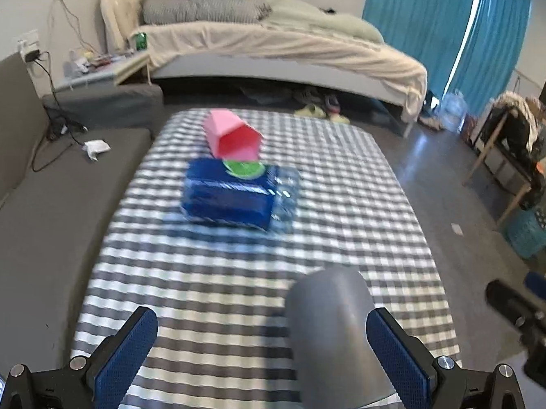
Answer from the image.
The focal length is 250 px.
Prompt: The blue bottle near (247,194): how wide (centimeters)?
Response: about 6.1 centimeters

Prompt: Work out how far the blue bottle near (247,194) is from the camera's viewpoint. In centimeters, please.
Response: about 22.4 centimeters

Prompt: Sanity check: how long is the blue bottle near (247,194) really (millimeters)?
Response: about 106 millimeters

